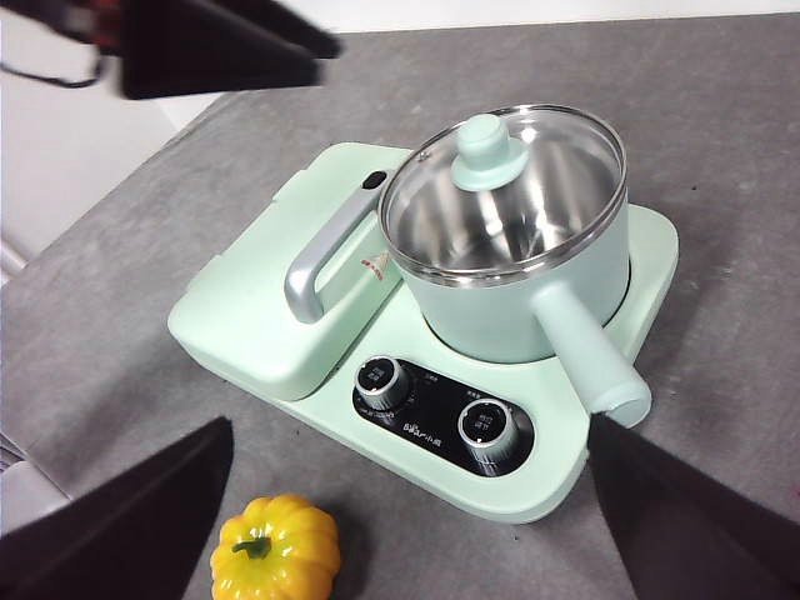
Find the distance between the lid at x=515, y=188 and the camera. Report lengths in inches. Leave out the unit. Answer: 14.3
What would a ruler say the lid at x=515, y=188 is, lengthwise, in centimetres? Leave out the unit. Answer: 15.2
